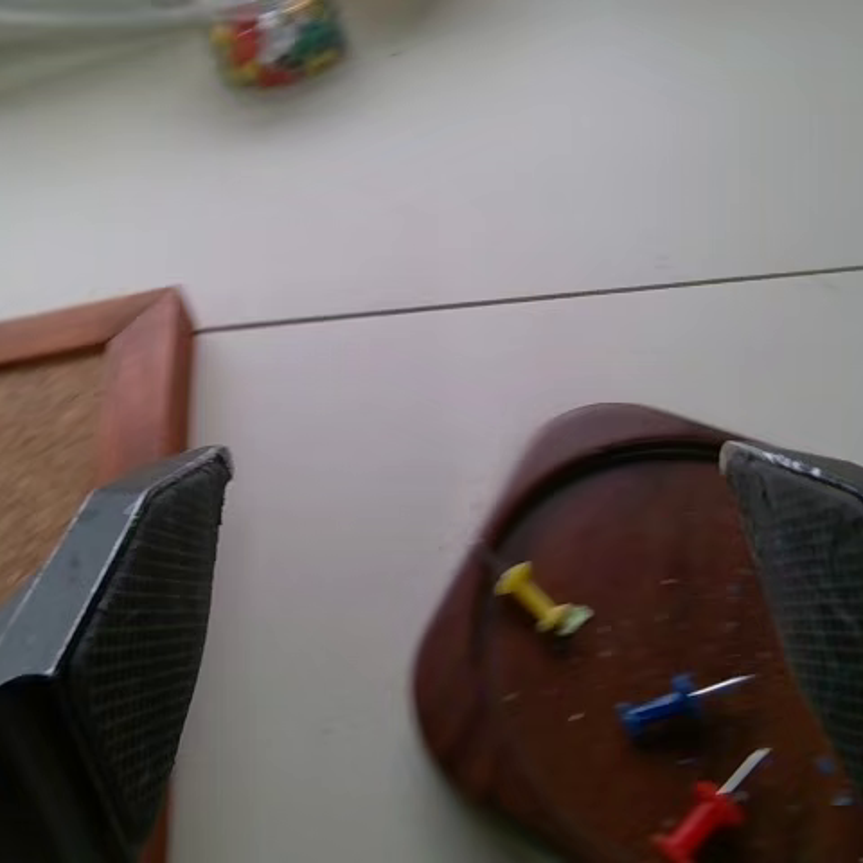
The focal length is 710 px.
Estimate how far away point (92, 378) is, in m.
0.19
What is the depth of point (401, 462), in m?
0.18
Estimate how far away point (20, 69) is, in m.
0.34
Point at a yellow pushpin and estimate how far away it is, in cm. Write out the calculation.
Position in the image: (542, 603)
Edge pixels: (502, 574), (576, 630)
Apparent span = √((576 − 502)² + (630 − 574)²) = 93 px
Physical span ≈ 1.8 cm
Distance = focal length × physical span ÷ apparent span = 710 × 1.8 ÷ 93 = 13.7 cm
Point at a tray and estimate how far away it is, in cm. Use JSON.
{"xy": [457, 671], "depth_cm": 13.6}
